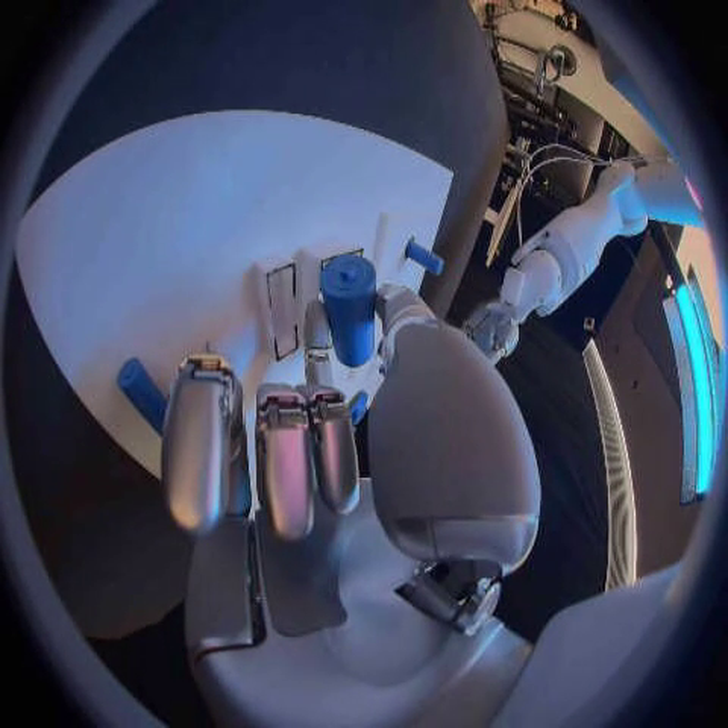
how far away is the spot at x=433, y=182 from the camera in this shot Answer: approximately 20.0 centimetres
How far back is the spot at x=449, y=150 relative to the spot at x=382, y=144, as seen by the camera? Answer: approximately 7.2 centimetres
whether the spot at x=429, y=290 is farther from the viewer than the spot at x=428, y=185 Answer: yes
